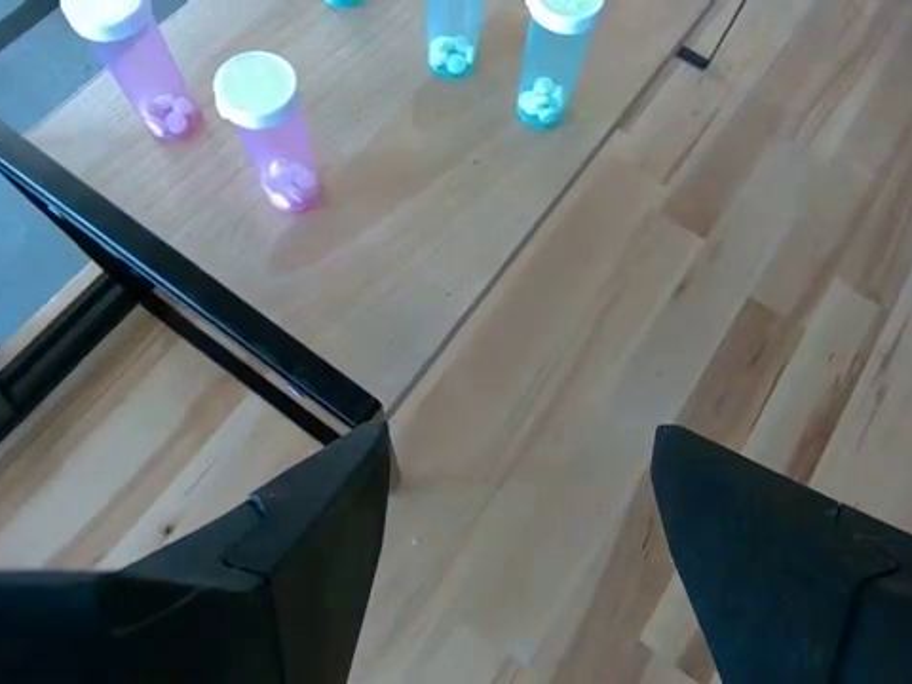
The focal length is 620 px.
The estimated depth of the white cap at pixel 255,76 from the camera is 20 cm.
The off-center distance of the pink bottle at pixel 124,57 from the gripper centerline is 14 cm left.
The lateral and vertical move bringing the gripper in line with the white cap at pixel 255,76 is 8 cm left and 7 cm up.
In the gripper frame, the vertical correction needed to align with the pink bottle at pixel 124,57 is 8 cm up.
